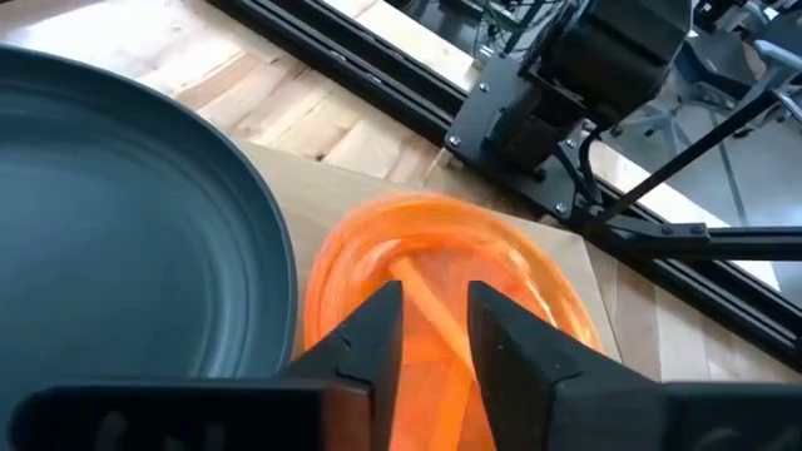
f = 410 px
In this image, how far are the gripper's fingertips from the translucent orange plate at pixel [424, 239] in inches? 3.4 inches
